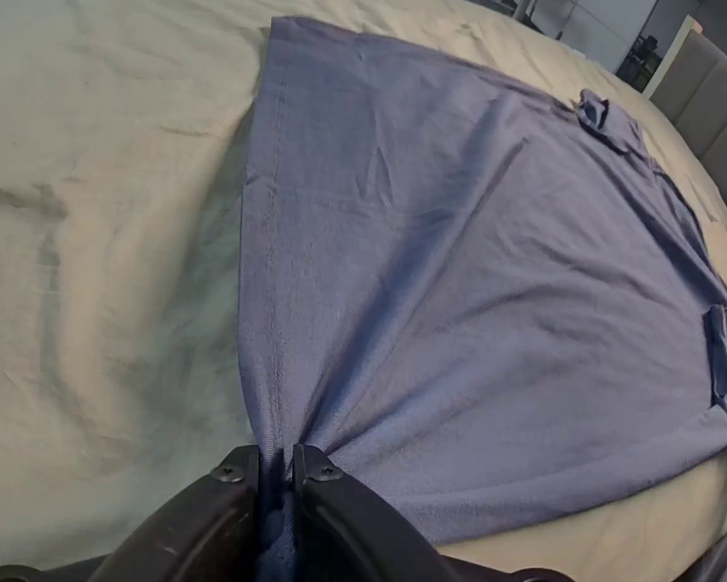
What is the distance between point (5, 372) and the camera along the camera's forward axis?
0.111 metres

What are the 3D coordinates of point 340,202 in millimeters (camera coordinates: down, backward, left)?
(-53, -214, 13)

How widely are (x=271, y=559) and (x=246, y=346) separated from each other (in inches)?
3.34

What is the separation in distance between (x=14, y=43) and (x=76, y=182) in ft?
1.254

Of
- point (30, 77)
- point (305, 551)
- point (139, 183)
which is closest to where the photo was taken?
point (305, 551)

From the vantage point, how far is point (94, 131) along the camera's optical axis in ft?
0.633

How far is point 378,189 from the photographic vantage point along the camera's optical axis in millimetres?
231

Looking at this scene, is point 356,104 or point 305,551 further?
point 356,104

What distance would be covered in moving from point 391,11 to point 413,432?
0.601 metres

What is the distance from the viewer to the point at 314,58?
0.300m

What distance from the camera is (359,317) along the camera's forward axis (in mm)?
179

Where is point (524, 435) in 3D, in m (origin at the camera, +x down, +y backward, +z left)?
(0.081, -0.189, -0.097)

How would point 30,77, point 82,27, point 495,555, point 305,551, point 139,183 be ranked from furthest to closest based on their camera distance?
point 82,27
point 30,77
point 139,183
point 495,555
point 305,551

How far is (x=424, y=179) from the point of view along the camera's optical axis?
25.0 centimetres

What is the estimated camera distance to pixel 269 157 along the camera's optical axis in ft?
0.708

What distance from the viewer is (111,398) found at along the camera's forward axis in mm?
131

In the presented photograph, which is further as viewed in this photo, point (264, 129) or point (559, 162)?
point (559, 162)

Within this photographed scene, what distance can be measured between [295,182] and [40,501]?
0.737 feet

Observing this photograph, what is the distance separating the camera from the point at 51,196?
0.159 meters

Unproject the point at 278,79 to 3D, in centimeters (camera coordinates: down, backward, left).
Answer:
(-18.1, -26.8, 6.3)

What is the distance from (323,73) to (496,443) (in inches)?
12.37

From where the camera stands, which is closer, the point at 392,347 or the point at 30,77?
the point at 392,347

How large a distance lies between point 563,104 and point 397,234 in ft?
1.385
